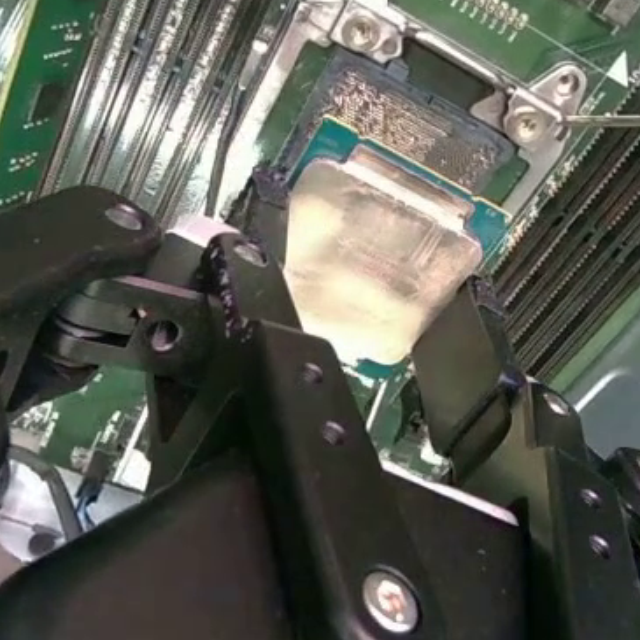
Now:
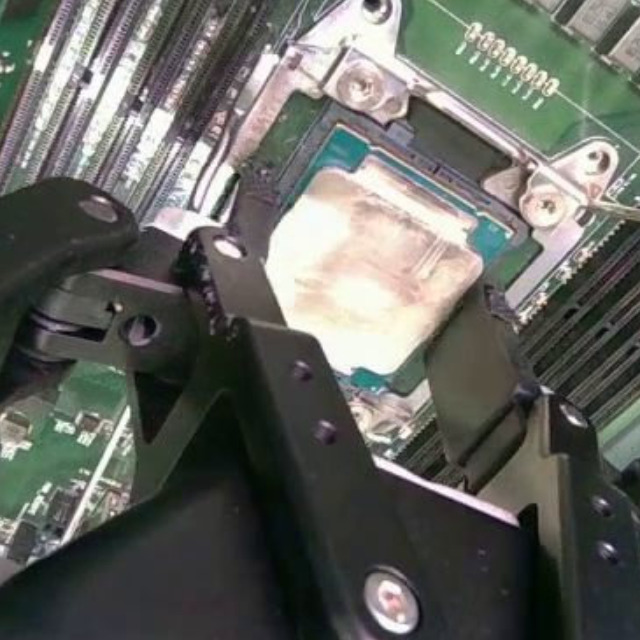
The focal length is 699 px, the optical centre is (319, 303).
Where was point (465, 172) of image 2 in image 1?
[455, 101]
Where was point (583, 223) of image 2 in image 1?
[561, 138]
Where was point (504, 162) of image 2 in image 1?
[487, 90]
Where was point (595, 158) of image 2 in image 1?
[566, 81]
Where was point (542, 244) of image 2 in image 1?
[528, 161]
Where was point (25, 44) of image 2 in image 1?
[89, 16]
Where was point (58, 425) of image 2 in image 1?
hidden
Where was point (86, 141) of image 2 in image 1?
[139, 97]
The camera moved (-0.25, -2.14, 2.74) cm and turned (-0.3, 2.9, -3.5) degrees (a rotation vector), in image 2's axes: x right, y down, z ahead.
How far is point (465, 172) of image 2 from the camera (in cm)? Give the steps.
In image 1: (455, 101)
Lens distortion: small
Corrected for the turn = (455, 101) rotated by (0.3, -2.9, 3.5) degrees = (431, 106)
Parallax in y = 106 - 172 = -66 px
Pixels from centre = 106 - 303 = -197 px
Depth = (focal length · move down - pixels from centre · move ahead) / parallax = (699 · (-2.14) - (-197) · 2.74) / (-66) = (-1495.86 - (-539.78)) / (-66) = -956.08 / (-66) = 14.5 cm
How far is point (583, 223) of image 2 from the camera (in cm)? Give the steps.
In image 1: (561, 138)
Lens distortion: small
Corrected for the turn = (561, 138) rotated by (0.3, -2.9, 3.5) degrees = (532, 151)
Parallax in y = 151 - 223 = -72 px
Pixels from centre = 151 - 303 = -152 px
Depth = (focal length · move down - pixels from centre · move ahead) / parallax = (699 · (-2.14) - (-152) · 2.74) / (-72) = (-1495.86 - (-416.48)) / (-72) = -1079.38 / (-72) = 15.0 cm
